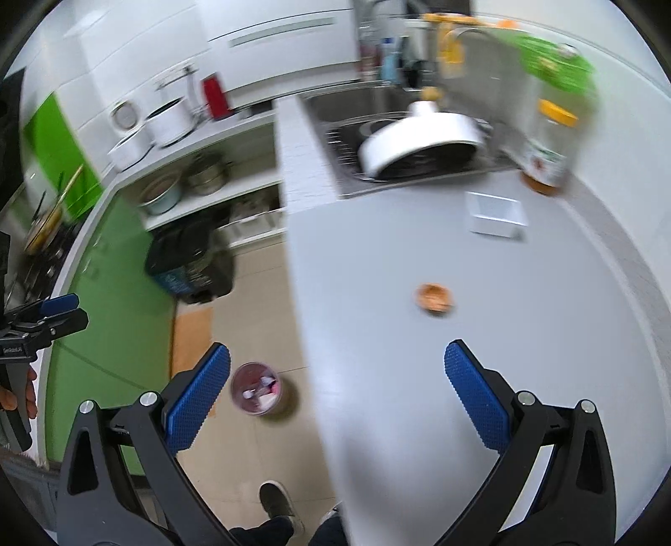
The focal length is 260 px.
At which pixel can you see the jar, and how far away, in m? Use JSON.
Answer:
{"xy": [545, 168], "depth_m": 0.315}

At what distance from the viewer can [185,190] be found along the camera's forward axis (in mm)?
1287

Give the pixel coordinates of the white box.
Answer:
[497,214]

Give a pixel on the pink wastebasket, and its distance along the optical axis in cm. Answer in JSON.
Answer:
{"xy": [257, 389], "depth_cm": 98.6}

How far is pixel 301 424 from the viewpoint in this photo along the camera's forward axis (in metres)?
0.92

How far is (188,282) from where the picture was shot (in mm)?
1195

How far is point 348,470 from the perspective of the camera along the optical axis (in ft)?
0.62

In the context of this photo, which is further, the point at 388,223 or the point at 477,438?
the point at 388,223

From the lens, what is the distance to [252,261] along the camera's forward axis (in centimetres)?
147.8

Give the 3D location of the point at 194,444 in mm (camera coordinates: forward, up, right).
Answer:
(879, -803, -659)

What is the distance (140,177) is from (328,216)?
1.12 m

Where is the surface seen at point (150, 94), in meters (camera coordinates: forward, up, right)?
(0.851, 0.942, -0.981)

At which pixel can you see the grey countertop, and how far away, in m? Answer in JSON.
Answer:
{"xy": [378, 357], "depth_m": 0.252}

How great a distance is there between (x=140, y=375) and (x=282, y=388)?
682mm

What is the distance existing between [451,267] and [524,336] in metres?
0.13

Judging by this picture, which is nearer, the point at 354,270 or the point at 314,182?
the point at 354,270

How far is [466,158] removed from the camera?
16.89 inches

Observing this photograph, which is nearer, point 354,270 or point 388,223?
point 354,270

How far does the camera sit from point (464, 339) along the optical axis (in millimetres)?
247

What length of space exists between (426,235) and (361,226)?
0.303 feet

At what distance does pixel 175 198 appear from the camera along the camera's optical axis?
1212 mm
